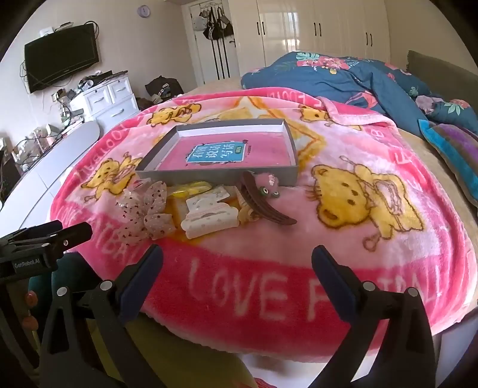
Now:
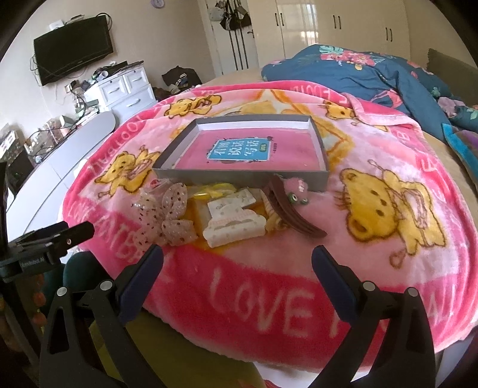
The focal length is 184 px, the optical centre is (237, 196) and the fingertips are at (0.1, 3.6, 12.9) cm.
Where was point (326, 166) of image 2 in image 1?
[296, 162]
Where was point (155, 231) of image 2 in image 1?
[138, 226]
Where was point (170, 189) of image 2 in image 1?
[151, 187]
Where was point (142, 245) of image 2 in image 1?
[126, 238]
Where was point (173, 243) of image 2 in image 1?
[154, 236]
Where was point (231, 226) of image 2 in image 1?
[206, 217]
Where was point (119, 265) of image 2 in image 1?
[105, 261]
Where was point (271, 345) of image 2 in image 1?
[249, 330]
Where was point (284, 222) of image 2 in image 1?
[256, 213]
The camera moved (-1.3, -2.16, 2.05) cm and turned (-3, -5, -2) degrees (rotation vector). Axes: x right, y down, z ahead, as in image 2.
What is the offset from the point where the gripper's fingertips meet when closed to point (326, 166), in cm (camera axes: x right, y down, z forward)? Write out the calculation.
Same point in image 1: (296, 162)
Lens distortion: too large to triangulate
Depth ≈ 26.5 cm
Right of the camera ≈ 14.1 cm
Down from the camera ≈ -4.7 cm
Offset = (right, down, depth) - fingertips = (14.1, -4.7, 26.5) - (0.1, 3.6, 12.9) = (14.0, -8.3, 13.6) cm
Is that point where the fingertips would close? no
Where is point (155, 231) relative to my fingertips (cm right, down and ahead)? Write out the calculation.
Same point in image 1: (138, 226)
Lens distortion: large, but it has little effect on this depth
Without the rotation = (138, 226) rotated by (3, 5, 2) degrees = (158, 212)
Parallax in y = 212 - 231 = -19 px
Pixels from centre = 212 - 196 = 16 px
Depth = (focal length × move down - pixels from centre × move ahead) / parallax = (184 × (-2.16) - 16 × 2.05) / (-19) = (-397.44 - 32.8) / (-19) = -430.24 / (-19) = 22.6 cm
Right of the camera ≈ -11.0 cm
Down from the camera ≈ 4.7 cm
Offset = (right, down, depth) - fingertips = (-11.0, 4.7, 22.6) - (0.1, 3.6, 12.9) = (-11.1, 1.1, 9.7) cm
Is that point where the fingertips would close? no
